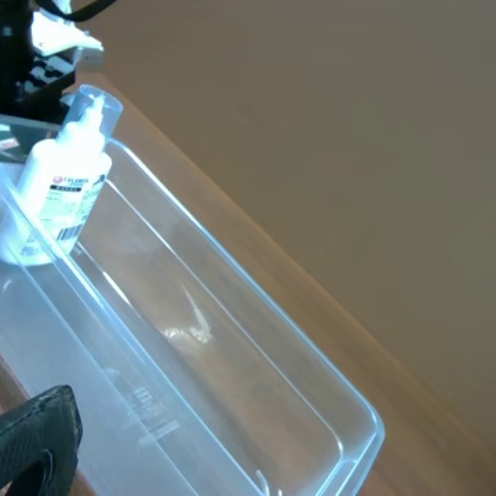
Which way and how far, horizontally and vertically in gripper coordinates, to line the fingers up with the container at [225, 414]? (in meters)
It's 0.064 meters left and 0.193 meters down in the gripper's frame.
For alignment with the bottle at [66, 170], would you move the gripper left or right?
Left.
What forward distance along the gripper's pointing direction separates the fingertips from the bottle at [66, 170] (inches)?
That'd be 8.8 inches.
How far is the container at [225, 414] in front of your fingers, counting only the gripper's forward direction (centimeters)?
Close to 19.1 centimeters.
